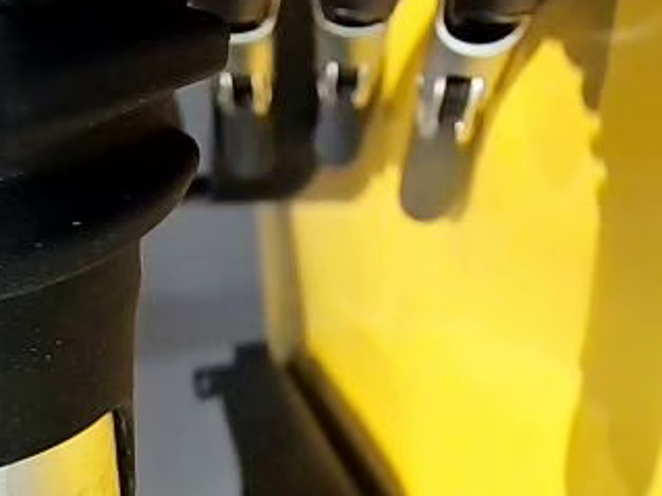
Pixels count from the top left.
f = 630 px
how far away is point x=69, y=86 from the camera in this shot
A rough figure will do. I'd estimate 48 mm.
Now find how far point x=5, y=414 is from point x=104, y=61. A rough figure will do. Approximately 39 mm.
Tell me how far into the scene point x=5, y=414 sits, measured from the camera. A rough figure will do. Looks like 63 mm.
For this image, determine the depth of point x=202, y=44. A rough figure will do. About 63 mm.
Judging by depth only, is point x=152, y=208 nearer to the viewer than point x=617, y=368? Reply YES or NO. YES
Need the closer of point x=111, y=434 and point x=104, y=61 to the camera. Looks like point x=104, y=61.
